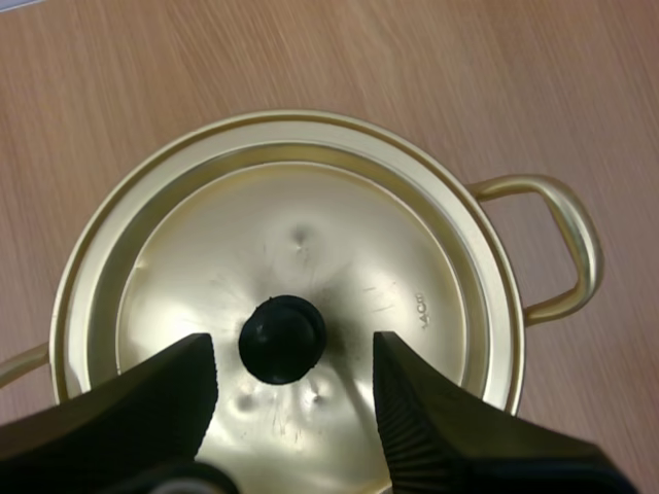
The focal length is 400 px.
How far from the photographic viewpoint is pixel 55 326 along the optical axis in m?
0.146

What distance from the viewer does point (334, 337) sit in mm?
144

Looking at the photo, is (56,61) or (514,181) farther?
(56,61)

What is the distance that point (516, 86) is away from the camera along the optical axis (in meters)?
0.225

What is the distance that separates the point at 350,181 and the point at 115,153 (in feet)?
0.476

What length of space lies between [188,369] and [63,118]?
0.193m

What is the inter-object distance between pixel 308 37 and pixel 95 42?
0.395ft

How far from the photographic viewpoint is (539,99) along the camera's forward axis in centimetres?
22.5

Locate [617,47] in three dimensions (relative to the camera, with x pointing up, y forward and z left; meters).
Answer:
(0.114, 0.228, -0.161)

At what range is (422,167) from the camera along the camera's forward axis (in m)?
0.152

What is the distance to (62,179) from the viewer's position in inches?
8.59

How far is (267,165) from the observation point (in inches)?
6.16

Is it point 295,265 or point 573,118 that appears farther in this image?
point 573,118

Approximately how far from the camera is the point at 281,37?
22.5 centimetres

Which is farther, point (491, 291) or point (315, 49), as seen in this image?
point (315, 49)

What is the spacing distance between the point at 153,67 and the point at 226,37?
0.144 ft

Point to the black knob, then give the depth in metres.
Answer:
[282, 339], 0.118 metres

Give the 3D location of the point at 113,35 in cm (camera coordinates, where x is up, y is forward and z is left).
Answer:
(11.9, 22.4, 12.6)
